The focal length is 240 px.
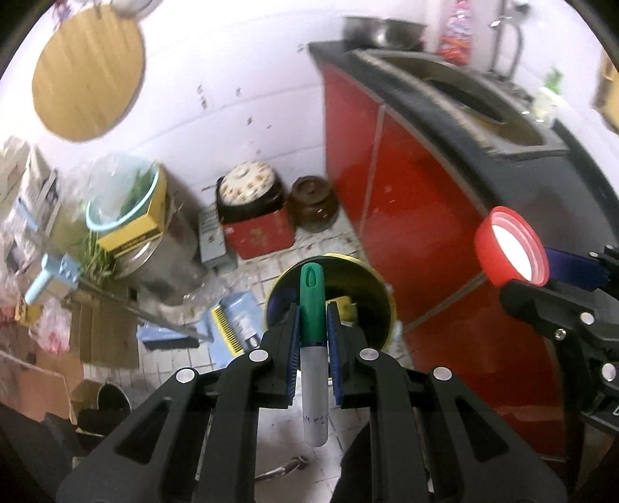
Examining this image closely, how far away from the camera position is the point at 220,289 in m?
0.92

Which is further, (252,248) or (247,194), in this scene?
(252,248)

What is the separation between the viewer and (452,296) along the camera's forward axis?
16.86 inches

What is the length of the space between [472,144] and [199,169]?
3.139 ft

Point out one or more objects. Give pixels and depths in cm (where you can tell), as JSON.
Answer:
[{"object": "marker", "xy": [312, 310], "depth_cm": 12.0}, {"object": "red lid", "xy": [511, 252]}, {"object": "red box", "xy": [257, 232], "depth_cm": 92.2}, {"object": "black counter", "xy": [542, 170]}, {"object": "brown jar", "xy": [313, 205], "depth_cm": 95.5}, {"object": "round bin", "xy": [373, 283], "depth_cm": 47.8}]

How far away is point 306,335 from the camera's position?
0.378ft

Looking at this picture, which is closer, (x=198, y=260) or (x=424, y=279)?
(x=424, y=279)

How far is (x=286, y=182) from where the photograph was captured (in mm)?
1112

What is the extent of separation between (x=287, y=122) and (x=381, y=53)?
0.47 metres

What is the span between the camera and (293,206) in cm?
99.0

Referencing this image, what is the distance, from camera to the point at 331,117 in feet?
2.53

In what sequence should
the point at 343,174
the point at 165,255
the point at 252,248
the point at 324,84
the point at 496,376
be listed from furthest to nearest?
1. the point at 252,248
2. the point at 343,174
3. the point at 165,255
4. the point at 324,84
5. the point at 496,376

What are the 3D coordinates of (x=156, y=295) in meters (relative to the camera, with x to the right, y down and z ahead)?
(-0.669, 0.191, 0.866)

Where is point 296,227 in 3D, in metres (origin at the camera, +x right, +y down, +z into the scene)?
(-0.070, -0.111, 1.128)

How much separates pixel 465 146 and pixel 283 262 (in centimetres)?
89.7

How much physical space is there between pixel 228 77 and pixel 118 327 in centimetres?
114.5

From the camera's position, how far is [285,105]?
30.35 inches

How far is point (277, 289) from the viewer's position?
481 millimetres
